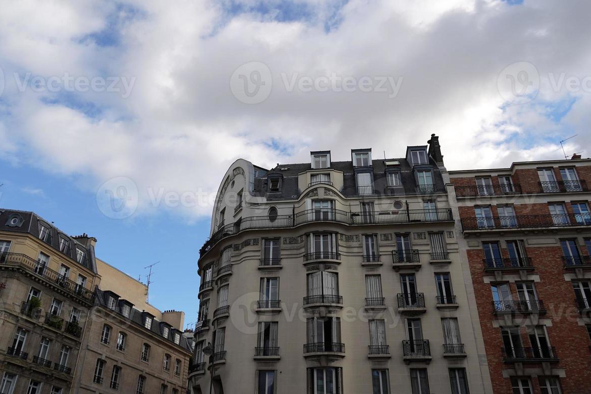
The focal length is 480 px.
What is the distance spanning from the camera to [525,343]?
30167 mm

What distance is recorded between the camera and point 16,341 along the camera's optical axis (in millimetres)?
33329

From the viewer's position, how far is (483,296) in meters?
32.0

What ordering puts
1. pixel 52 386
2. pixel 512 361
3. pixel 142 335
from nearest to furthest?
pixel 512 361
pixel 52 386
pixel 142 335

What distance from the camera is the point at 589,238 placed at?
3365cm

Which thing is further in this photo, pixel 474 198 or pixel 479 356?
pixel 474 198

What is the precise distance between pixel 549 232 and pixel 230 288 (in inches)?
894

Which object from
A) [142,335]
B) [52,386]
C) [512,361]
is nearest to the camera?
[512,361]

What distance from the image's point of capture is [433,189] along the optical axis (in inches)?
1458

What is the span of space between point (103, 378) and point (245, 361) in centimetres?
1649

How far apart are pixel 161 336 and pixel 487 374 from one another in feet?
104

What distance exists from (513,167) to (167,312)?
40.7m

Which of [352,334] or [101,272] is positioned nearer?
[352,334]

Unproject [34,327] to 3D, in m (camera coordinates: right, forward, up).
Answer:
(-19.22, 34.83, -9.63)

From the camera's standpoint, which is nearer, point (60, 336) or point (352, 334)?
point (352, 334)

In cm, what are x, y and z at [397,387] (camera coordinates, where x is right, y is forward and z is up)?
(623, 2935, -1167)

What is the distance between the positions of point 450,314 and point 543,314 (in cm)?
580

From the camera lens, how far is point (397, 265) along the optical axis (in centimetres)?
3325

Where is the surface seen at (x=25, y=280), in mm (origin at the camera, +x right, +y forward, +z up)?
(-19796, 34848, -6096)

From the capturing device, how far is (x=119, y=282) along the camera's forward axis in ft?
161

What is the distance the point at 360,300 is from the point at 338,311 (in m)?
1.91

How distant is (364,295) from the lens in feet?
108

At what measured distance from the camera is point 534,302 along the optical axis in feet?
104
